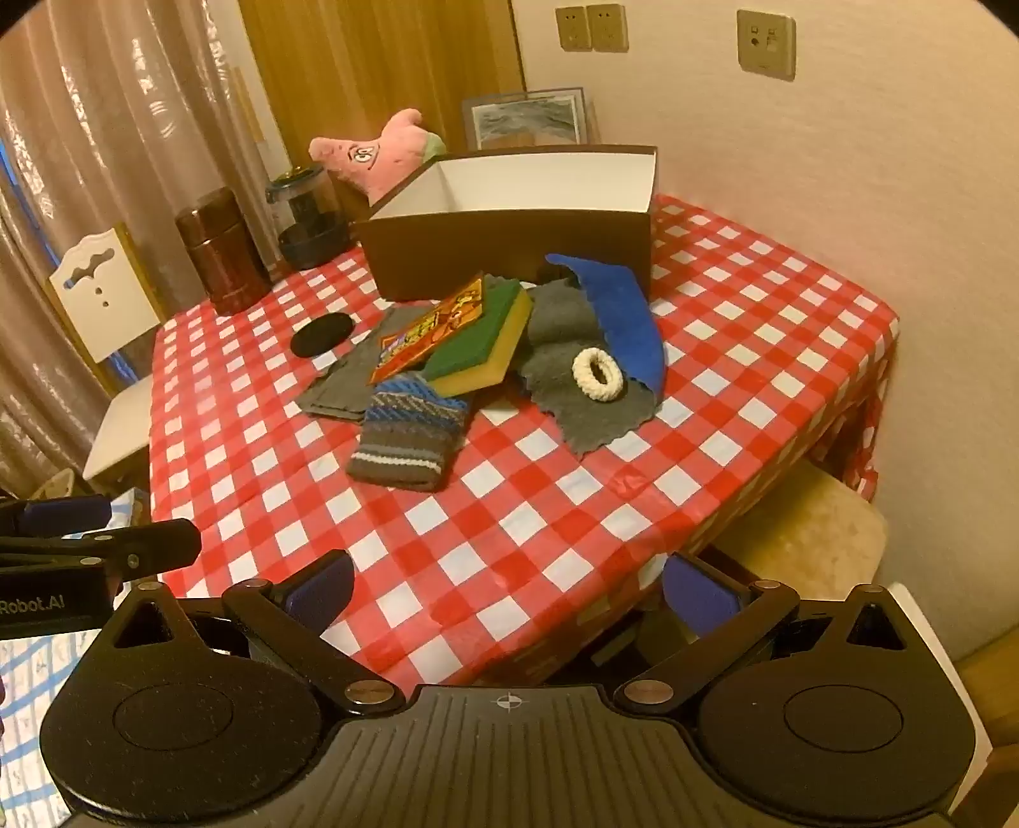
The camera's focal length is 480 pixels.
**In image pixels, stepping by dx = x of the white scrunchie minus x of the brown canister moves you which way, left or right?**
right

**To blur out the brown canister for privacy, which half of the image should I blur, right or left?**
left

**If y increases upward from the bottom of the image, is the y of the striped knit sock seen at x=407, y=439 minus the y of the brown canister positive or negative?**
negative

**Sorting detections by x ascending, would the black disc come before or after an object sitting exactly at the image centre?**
before

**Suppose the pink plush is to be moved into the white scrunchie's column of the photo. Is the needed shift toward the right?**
yes

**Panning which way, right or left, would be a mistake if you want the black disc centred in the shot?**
right

